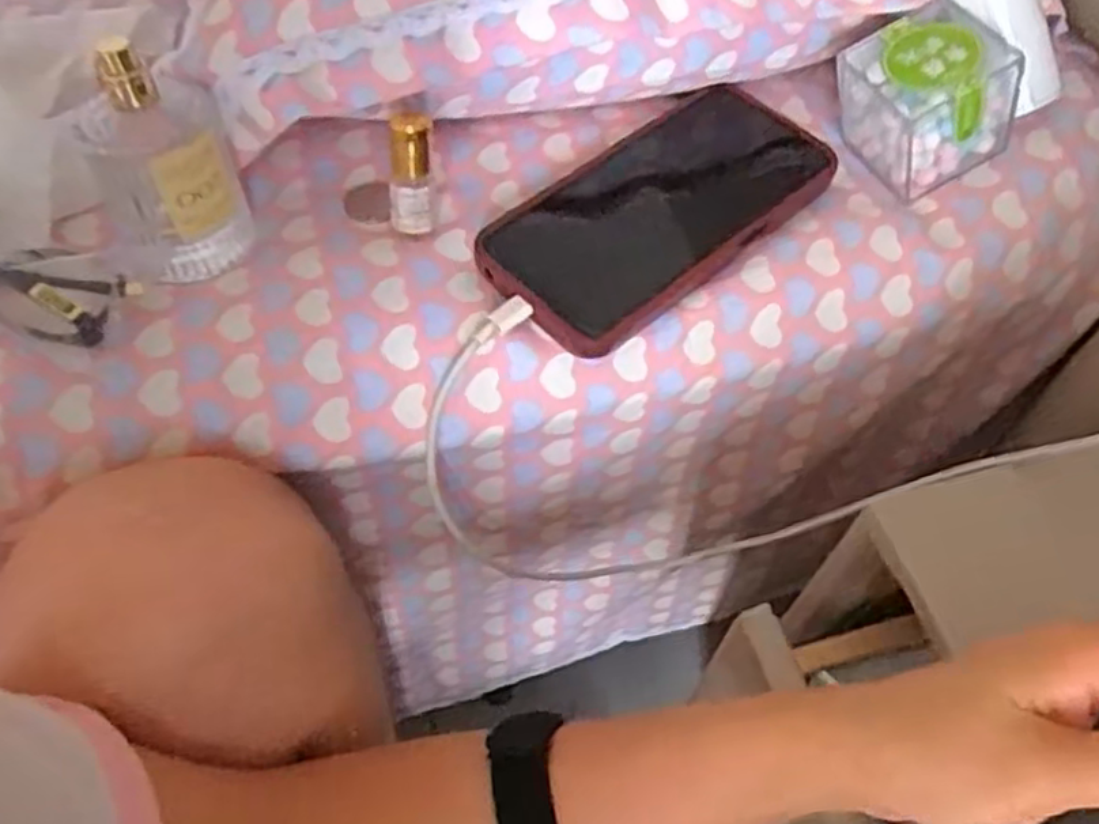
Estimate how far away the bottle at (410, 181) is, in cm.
37.6
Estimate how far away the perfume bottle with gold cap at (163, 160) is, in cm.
36.1
